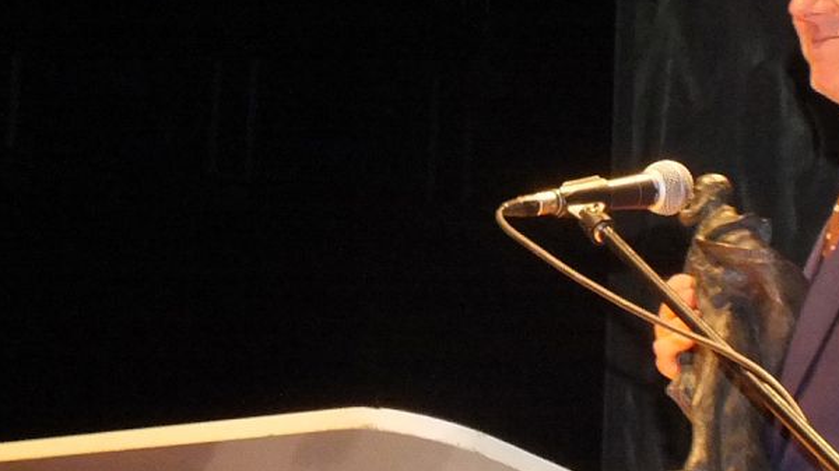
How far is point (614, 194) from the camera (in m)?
2.06
